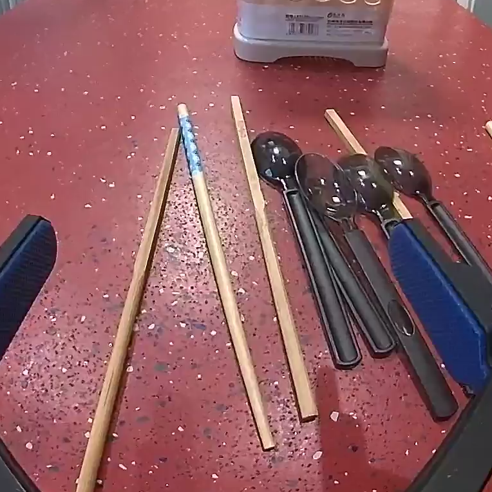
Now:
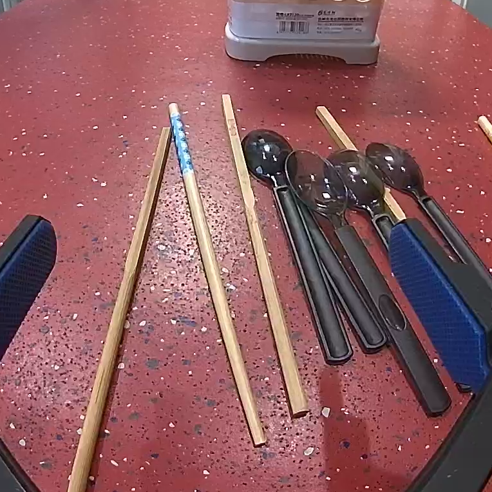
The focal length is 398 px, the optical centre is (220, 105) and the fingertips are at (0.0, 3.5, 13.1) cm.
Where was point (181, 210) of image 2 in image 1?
[190, 212]
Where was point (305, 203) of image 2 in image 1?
[315, 207]
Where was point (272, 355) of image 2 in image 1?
[281, 359]
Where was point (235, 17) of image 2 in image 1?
[244, 17]
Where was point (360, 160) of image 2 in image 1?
[369, 163]
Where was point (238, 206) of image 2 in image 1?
[248, 209]
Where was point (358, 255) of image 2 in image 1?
[367, 260]
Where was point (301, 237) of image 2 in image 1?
[311, 241]
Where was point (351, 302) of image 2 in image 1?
[361, 307]
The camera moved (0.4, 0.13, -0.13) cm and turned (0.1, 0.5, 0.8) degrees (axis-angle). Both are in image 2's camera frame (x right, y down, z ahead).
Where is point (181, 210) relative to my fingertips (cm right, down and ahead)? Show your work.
Match in image 1: (190, 212)
Lens distortion: small
With the camera's turn undone = (190, 212) rotated by (-0.1, -0.5, -0.8) degrees = (188, 213)
Parallax in x = 188 - 181 = 7 px, too small to triangulate
Estimated depth ≈ 21.6 cm
Right of the camera = (x - centre x) · depth / focal length = (181 - 220) · 21.6 / 398 = -2.1 cm
Down from the camera = (y - centre y) · depth / focal length = (210 - 105) · 21.6 / 398 = 5.7 cm
From the fingertips = (right, down, depth) - fingertips = (-2.1, 5.7, 21.6) - (0.0, 3.5, 13.1) = (-2.1, 2.2, 8.5) cm
Is that point where the fingertips would close? no
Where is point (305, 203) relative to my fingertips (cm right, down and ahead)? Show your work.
Match in image 1: (315, 207)
Lens distortion: small
With the camera's turn undone = (315, 207) rotated by (-0.1, -0.5, -0.8) degrees = (313, 206)
Parallax in x = 313 - 305 = 8 px, too small to triangulate
Estimated depth ≈ 20.6 cm
Right of the camera ≈ 4.6 cm
Down from the camera ≈ 5.3 cm
From the fingertips = (right, down, depth) - fingertips = (4.6, 5.3, 20.6) - (0.0, 3.5, 13.1) = (4.6, 1.8, 7.5) cm
Is that point where the fingertips would close? no
